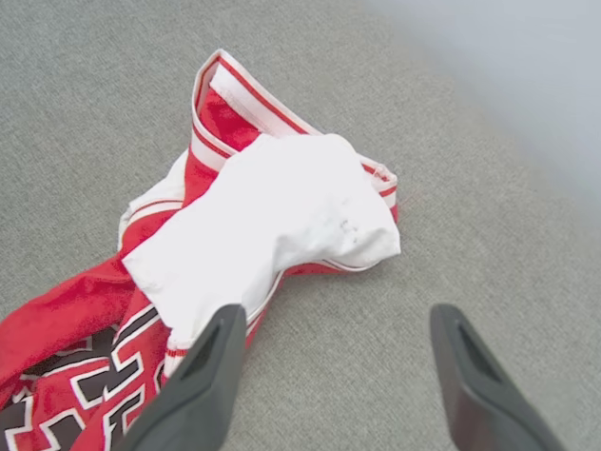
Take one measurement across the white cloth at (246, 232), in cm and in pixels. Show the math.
Real span ≈ 13.3 cm
Edges: (136, 283), (366, 177)
Span in pixels = √((366 − 136)² + (283 − 177)²) = 253 px
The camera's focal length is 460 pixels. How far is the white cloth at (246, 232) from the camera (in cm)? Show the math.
Depth = focal length × real span / span in pixels = 460 × 13.3 / 253 = 24.2 cm
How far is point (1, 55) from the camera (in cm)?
30.4
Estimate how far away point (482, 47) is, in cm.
55.6
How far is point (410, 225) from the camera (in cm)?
32.7
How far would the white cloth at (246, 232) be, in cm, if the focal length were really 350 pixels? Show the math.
Depth = focal length × real span / span in pixels = 350 × 13.3 / 253 = 18.4 cm
